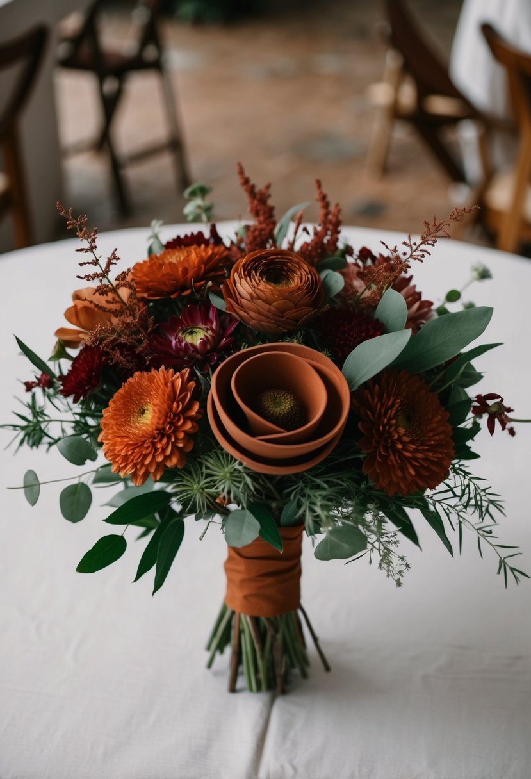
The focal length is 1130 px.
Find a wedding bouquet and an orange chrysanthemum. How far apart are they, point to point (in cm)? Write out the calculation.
Wedding bouquet: at (268, 411), depth: about 83.3 cm
Orange chrysanthemum: at (404, 435), depth: about 83.5 cm
Offset in the image plane: about 10.2 cm
Depth offset = 83.5 - 83.3 = 0.2 cm
Distance = sqrt(offset in the image plane^2 + depth offset^2) = sqrt(10.2^2 + 0.2^2) = 10.2 cm
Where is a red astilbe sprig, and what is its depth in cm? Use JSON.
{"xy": [428, 236], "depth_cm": 87.2}
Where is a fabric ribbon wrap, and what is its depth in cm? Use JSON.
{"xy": [266, 576], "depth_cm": 97.0}
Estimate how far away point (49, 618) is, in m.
1.098
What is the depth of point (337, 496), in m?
0.858
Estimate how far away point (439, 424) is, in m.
0.848
